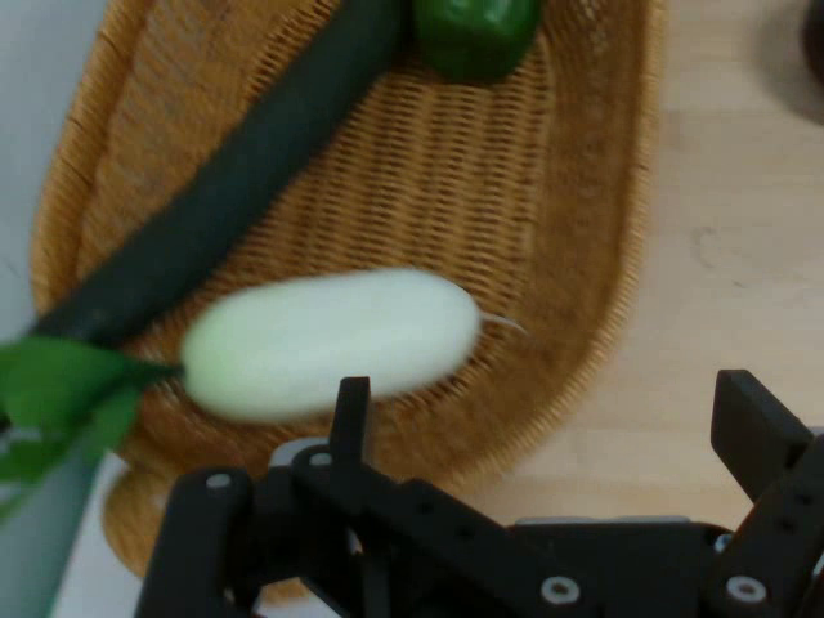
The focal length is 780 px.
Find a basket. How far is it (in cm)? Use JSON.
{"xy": [567, 232], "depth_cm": 38.8}
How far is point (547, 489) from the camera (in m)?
0.35
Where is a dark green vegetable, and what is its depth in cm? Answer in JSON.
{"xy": [233, 193], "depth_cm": 36.1}
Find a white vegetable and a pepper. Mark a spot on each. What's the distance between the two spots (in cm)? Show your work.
White vegetable: at (328, 340), depth: about 32.5 cm
Pepper: at (475, 28), depth: about 38.3 cm
Difference in the image plane: about 16.4 cm
Depth difference = 38.3 - 32.5 = 5.8 cm
Straight-line distance = sqrt(difference in the image plane^2 + depth difference^2) = sqrt(16.4^2 + 5.8^2) = 17.4 cm
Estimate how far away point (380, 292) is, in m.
0.34
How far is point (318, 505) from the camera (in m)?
0.13
